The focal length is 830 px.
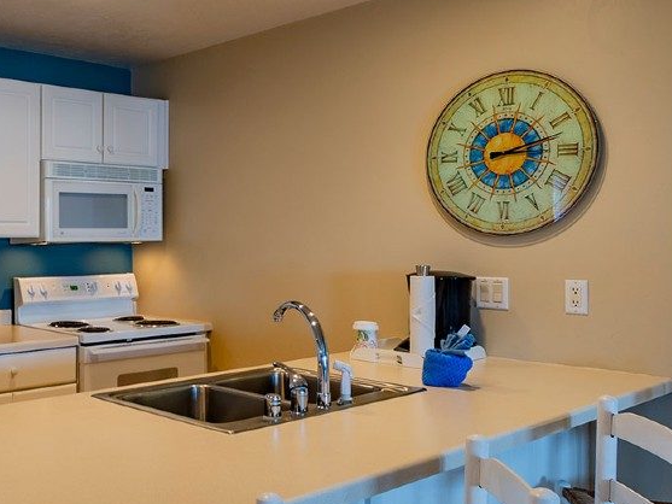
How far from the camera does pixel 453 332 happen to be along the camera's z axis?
2987 millimetres

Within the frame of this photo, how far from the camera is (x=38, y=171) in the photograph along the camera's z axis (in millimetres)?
3563

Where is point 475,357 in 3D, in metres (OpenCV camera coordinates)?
(0.39, 0.32, 2.70)

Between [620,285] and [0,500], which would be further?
[620,285]

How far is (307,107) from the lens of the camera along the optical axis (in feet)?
11.8

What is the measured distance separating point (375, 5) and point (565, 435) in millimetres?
1721

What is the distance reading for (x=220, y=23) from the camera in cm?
361

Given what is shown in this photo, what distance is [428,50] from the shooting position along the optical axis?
3228 millimetres

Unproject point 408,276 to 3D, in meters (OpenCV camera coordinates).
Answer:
(0.23, 0.09, 3.11)

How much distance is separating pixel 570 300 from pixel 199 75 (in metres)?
2.03

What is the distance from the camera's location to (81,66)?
162 inches

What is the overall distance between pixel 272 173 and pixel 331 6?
72 centimetres

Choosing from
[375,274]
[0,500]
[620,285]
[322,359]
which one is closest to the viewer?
[0,500]

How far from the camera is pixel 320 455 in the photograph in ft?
5.21

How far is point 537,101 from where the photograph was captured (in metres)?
2.98

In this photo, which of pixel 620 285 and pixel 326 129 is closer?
pixel 620 285

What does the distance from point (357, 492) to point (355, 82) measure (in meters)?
2.25

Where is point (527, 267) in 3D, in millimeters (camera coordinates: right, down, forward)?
(591, 57, 3021)

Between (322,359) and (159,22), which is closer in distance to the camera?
(322,359)

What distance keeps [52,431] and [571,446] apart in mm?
1601

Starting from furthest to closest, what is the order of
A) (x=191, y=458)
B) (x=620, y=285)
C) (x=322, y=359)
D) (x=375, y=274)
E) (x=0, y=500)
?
(x=375, y=274) > (x=620, y=285) > (x=322, y=359) > (x=191, y=458) > (x=0, y=500)

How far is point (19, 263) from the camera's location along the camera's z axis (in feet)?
12.5

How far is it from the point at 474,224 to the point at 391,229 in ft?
1.11
